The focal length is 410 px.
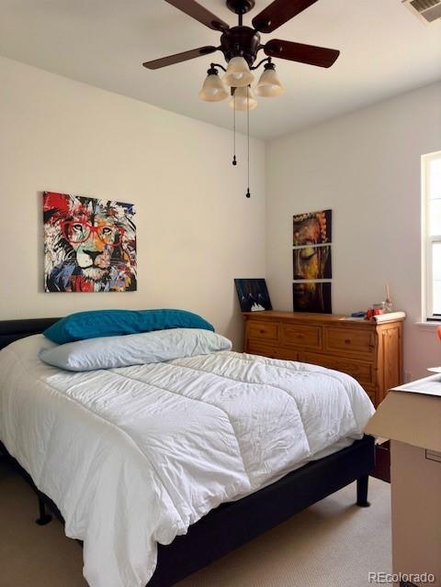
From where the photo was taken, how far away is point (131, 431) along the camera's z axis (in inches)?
55.7

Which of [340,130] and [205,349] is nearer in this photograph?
[205,349]

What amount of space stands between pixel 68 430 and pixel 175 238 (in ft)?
8.14

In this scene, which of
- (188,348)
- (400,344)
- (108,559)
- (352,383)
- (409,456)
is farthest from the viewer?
(400,344)

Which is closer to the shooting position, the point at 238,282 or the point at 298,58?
the point at 298,58

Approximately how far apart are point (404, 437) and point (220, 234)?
3.63 m

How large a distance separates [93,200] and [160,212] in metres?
0.66

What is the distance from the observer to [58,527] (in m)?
2.06

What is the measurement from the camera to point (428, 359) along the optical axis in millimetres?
3338

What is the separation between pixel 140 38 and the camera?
2.60 m

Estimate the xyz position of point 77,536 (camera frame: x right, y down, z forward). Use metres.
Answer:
(-0.48, 0.82, 1.38)

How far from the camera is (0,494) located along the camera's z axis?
7.90 ft

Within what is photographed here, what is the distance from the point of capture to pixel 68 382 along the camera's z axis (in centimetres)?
203

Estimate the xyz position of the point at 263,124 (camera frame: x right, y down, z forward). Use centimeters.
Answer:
(43, -171, 409)

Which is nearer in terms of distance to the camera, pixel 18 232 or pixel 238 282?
pixel 18 232

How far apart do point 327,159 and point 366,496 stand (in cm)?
306

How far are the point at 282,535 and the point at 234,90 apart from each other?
2.46 m

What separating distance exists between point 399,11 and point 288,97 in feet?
4.03

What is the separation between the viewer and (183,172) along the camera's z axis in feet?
12.7

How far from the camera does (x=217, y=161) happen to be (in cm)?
415

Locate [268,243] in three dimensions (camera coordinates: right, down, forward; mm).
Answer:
(551, -572, 4637)

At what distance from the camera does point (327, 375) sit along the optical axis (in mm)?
2162

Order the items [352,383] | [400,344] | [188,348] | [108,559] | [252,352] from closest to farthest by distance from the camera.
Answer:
[108,559] → [352,383] → [188,348] → [400,344] → [252,352]
